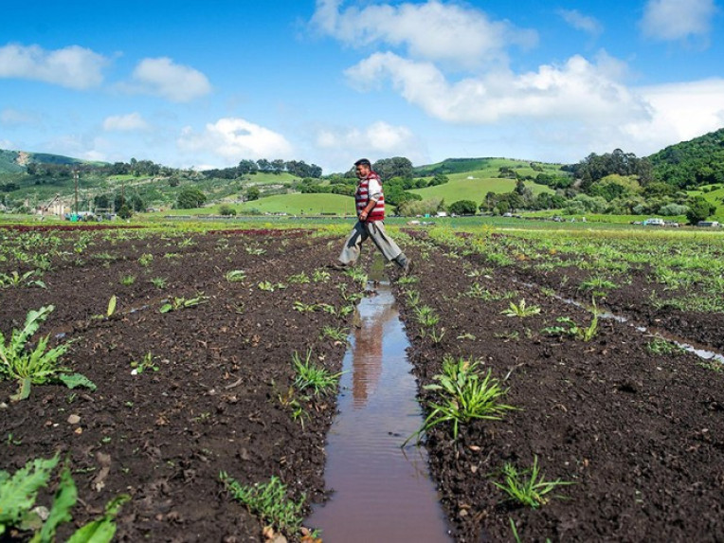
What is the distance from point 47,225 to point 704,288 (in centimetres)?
3856

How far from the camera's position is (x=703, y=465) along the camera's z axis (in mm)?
3850

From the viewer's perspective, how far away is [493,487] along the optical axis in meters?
3.89

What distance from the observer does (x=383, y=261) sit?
20236 mm

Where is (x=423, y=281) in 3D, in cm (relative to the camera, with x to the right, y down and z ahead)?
(136, 23, 1296)

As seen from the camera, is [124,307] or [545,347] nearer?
[545,347]

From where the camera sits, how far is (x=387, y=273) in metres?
16.1

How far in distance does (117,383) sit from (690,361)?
5890mm

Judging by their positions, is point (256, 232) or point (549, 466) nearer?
point (549, 466)

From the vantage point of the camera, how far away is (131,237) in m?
27.3

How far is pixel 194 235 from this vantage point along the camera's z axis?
30688mm

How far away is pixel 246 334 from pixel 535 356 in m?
3.40

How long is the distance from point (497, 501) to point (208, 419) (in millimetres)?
2229

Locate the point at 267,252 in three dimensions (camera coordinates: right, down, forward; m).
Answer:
(-3.51, -0.70, 21.57)

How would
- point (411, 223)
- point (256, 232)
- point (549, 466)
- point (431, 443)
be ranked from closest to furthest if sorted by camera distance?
1. point (549, 466)
2. point (431, 443)
3. point (256, 232)
4. point (411, 223)

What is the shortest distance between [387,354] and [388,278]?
301 inches

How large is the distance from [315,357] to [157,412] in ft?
7.15

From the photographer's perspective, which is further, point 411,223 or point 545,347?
point 411,223

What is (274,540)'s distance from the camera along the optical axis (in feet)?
10.9

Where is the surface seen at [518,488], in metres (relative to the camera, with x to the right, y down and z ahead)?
(1.01, 1.39, 3.72)

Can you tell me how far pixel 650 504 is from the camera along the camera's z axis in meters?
3.40

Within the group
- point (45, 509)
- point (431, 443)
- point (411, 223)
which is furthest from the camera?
point (411, 223)

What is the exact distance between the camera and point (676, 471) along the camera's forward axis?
379 centimetres
